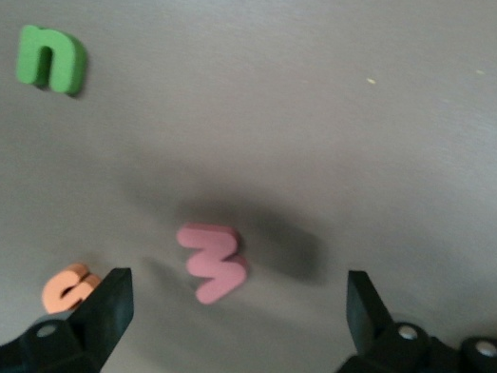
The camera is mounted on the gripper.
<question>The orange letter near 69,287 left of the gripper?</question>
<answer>yes</answer>
